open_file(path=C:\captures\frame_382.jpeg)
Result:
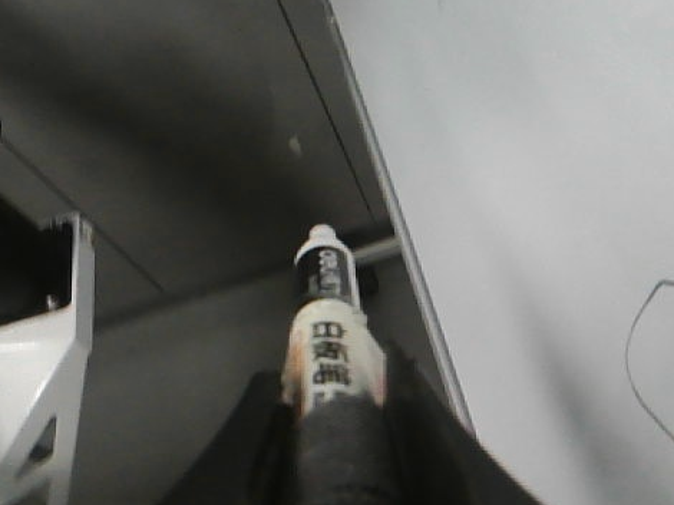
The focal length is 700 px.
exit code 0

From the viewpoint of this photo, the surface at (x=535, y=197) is 395 mm away.
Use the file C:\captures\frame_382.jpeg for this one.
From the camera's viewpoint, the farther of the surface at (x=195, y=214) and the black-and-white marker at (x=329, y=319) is the surface at (x=195, y=214).
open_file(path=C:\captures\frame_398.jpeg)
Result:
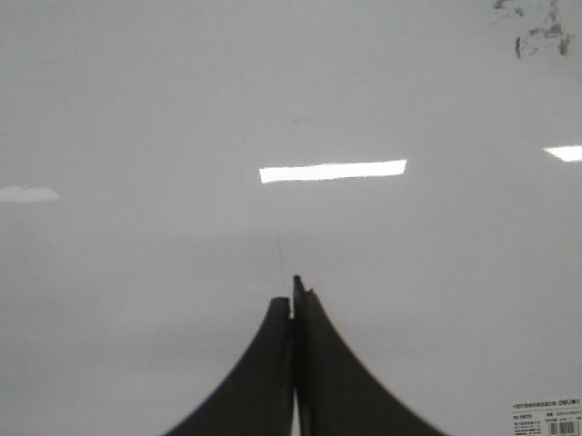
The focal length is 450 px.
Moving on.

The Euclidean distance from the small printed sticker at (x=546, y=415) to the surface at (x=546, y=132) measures 182 mm.
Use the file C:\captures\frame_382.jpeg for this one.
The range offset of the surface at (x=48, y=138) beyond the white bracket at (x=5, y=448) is 477 mm.
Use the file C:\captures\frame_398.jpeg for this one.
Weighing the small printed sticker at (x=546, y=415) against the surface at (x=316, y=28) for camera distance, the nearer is the small printed sticker at (x=546, y=415).
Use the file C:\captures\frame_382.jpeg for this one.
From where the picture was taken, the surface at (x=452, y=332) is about 492 mm away.
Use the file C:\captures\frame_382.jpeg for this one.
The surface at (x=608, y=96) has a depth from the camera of 337 mm.
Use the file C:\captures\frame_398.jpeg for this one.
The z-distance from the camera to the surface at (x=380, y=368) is 284 mm.
